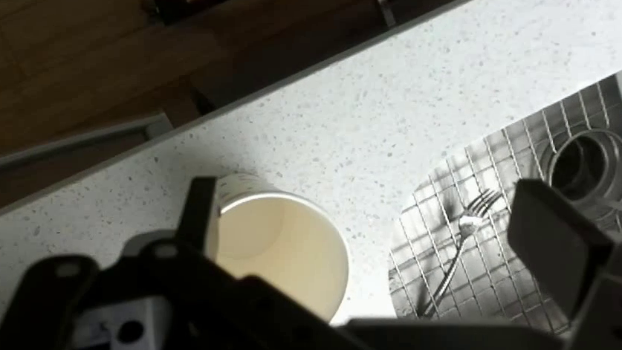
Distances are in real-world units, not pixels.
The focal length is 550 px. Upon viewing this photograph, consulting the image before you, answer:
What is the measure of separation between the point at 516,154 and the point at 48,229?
56.1 centimetres

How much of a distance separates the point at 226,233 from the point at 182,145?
0.229 ft

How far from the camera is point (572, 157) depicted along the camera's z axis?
2.482 ft

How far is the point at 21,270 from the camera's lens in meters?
0.353

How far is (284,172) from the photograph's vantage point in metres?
0.389

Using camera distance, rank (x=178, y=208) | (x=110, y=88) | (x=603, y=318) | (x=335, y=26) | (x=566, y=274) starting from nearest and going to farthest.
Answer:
(x=603, y=318) < (x=566, y=274) < (x=178, y=208) < (x=110, y=88) < (x=335, y=26)

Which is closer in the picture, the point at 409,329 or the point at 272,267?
the point at 409,329

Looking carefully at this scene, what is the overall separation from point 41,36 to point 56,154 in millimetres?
899

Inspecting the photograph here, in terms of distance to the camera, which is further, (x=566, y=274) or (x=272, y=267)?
(x=272, y=267)

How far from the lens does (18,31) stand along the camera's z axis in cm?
115.6

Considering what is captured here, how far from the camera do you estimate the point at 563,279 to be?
0.463 feet

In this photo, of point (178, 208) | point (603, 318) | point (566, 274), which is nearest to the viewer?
point (603, 318)

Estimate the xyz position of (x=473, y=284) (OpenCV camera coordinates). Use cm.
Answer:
(20.6, 13.9, 73.0)

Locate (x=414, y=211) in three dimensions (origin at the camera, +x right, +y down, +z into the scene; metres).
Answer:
(0.123, 0.043, 0.679)

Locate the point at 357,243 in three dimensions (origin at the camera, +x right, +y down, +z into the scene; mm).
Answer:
(34, 51, 415)

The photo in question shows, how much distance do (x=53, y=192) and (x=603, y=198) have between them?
2.273 feet

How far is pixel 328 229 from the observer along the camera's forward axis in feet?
1.062

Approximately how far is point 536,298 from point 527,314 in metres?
0.025

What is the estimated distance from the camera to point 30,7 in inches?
45.32

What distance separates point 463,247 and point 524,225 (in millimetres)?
561

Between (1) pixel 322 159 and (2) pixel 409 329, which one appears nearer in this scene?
(2) pixel 409 329

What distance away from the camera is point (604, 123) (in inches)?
28.99

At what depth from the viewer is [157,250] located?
114 millimetres
